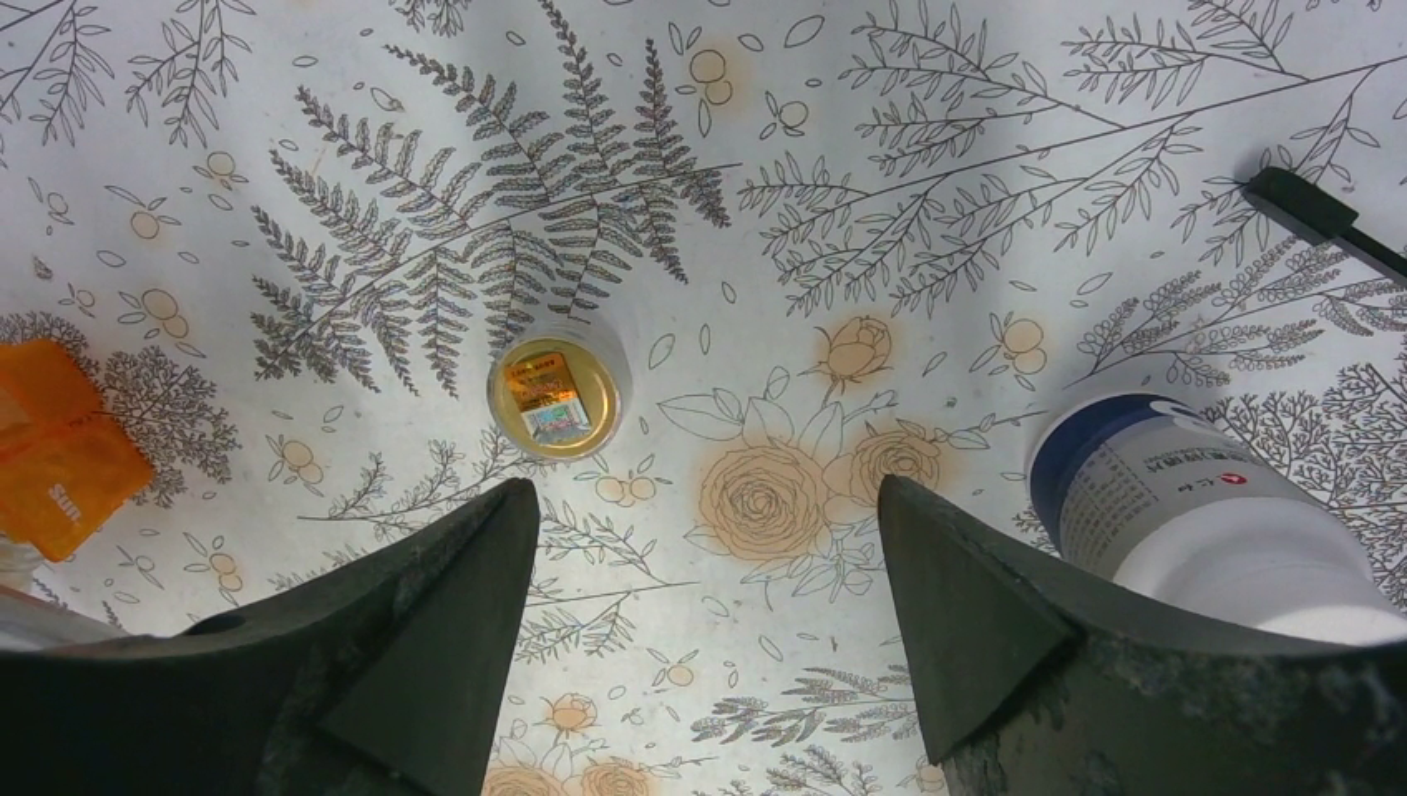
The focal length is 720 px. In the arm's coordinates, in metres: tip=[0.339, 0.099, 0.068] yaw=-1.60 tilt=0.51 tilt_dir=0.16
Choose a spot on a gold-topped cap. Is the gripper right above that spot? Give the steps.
Gold-topped cap: pixel (555, 397)
Going straight down, the gripper lands at: (732, 387)
Offset right in the image ~ -0.048 m
Offset up in the image ~ 0.001 m
Image right, in the arm's axes = (cos(yaw), sin(yaw)) = (cos(-1.60), sin(-1.60)) = (-0.029, -1.000)
Image up, in the arm's axes = (-sin(yaw), cos(yaw)) = (1.000, -0.029)
Move = offset right * image right + offset up * image up = -0.048 * (-0.029, -1.000) + 0.001 * (1.000, -0.029) = (0.002, 0.048) m
New position = tip + move = (0.339, 0.099) + (0.002, 0.048) = (0.341, 0.147) m
Length of the move = sqrt(0.002**2 + 0.048**2) = 0.048 m
Lined up (within 0.02 m)? 0.048 >= 0.02, so no
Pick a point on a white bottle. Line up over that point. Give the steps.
White bottle: pixel (1195, 516)
Going straight down, the gripper lands at: (732, 387)
Offset right in the image ~ 0.099 m
Offset up in the image ~ -0.003 m
Image right, in the arm's axes = (cos(yaw), sin(yaw)) = (cos(-1.60), sin(-1.60)) = (-0.029, -1.000)
Image up, in the arm's axes = (-sin(yaw), cos(yaw)) = (1.000, -0.029)
Move = offset right * image right + offset up * image up = 0.099 * (-0.029, -1.000) + (-0.003) * (1.000, -0.029) = (-0.006, -0.099) m
New position = tip + move = (0.339, 0.099) + (-0.006, -0.099) = (0.333, 0.000) m
Length of the move = sqrt((-0.006)**2 + (-0.099)**2) = 0.099 m
Lined up to begin with (within 0.02 m)? 0.099 >= 0.02, so no
